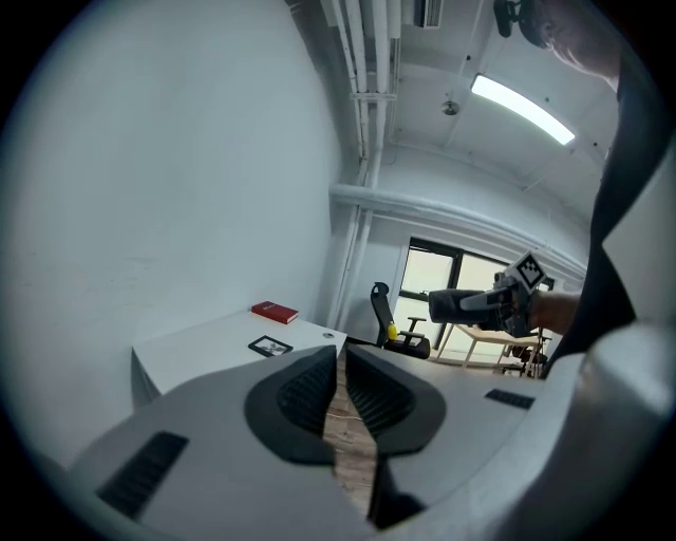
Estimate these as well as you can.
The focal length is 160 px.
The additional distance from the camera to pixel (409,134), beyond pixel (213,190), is 1.37m.
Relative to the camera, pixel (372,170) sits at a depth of 1.73m.
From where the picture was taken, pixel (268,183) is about 0.84m away.
